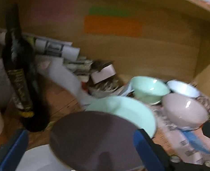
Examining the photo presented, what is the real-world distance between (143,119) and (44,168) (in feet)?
0.907

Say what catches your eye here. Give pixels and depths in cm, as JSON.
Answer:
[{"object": "dark wine bottle", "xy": [21, 79], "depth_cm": 22.8}, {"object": "dark brown plate", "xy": [96, 145], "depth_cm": 24.6}, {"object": "mint green plate", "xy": [126, 111], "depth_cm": 39.6}]

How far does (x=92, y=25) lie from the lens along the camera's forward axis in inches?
17.04

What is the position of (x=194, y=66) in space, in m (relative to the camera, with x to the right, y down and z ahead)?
(0.437, -0.092, 0.565)

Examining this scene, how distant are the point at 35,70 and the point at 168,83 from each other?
18.93 inches

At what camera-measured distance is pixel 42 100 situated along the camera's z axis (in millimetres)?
293

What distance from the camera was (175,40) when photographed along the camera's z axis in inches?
19.65

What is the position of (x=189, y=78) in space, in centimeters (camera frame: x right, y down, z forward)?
(42.4, -3.7, 59.1)

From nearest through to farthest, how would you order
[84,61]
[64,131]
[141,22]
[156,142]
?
[64,131]
[156,142]
[84,61]
[141,22]

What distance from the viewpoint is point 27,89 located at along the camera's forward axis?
0.245 meters

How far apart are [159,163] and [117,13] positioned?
45.8 centimetres

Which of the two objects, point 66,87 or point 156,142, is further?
point 66,87

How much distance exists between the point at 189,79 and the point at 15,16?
28.06 inches

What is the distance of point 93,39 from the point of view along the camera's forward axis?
0.453m

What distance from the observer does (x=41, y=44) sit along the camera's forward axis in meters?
0.305

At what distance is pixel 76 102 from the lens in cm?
34.2

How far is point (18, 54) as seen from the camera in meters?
0.219

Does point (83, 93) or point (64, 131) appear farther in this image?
point (83, 93)
